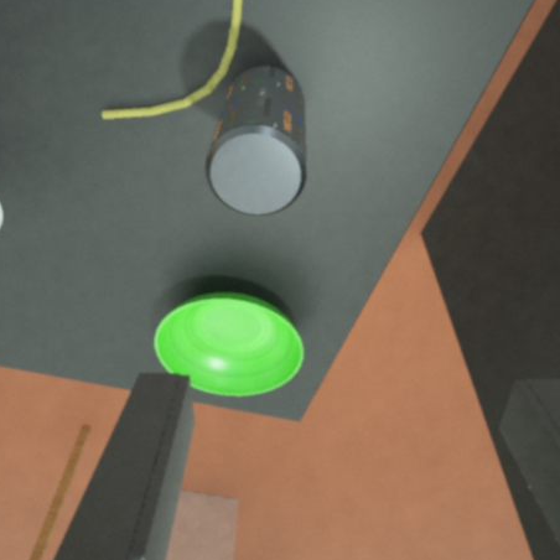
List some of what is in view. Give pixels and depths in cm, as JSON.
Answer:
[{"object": "can", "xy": [259, 144], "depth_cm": 27.9}, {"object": "bowl", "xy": [229, 345], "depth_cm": 58.8}]

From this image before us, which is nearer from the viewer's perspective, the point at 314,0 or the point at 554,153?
the point at 314,0

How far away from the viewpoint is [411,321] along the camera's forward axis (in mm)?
1466

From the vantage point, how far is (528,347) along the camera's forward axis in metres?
0.756

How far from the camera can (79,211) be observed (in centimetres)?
46.2

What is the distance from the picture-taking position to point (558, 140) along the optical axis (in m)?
0.784

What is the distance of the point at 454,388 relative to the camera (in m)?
1.690

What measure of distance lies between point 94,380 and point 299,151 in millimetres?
511

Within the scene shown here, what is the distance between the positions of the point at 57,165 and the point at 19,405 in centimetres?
176.9

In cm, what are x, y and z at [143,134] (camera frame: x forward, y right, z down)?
(40.5, -12.2, -13.0)

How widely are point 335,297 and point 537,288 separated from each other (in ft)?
1.395

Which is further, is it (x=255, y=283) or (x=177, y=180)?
(x=255, y=283)

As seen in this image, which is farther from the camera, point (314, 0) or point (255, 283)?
point (255, 283)

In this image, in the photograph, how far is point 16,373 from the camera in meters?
1.717

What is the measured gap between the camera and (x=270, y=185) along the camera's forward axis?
11.72 inches

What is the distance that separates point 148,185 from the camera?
0.440m

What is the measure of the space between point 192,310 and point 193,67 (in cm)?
27.3

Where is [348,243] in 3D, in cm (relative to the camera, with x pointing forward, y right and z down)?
(48.0, 7.1, -3.8)
